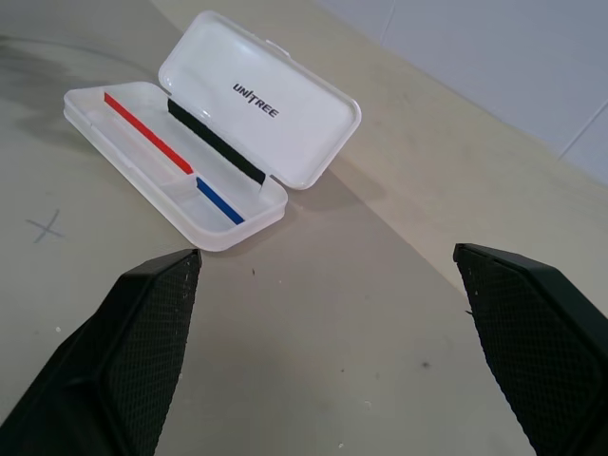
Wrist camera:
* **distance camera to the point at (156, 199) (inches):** 10.9
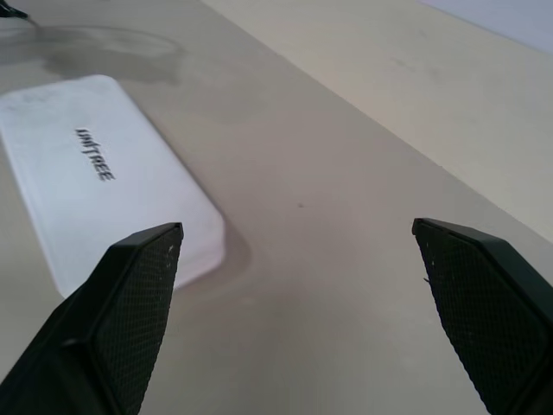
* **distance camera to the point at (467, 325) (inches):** 2.9
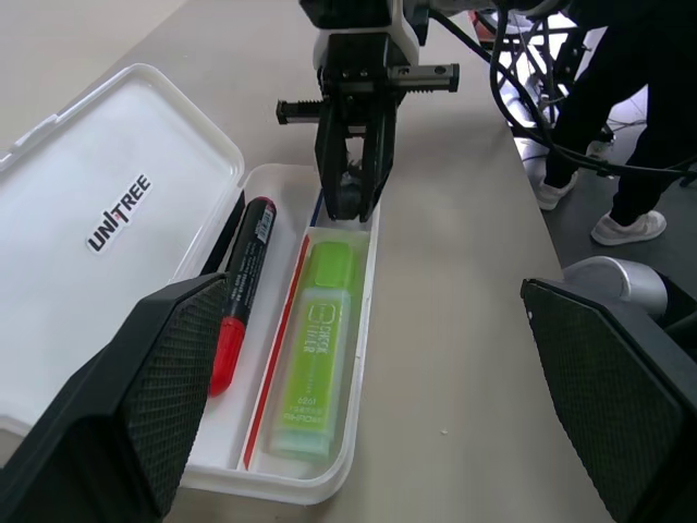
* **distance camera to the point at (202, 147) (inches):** 10.3
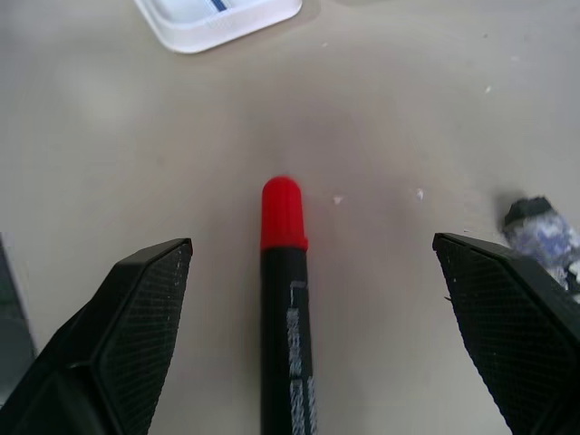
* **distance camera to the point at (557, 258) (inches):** 5.6
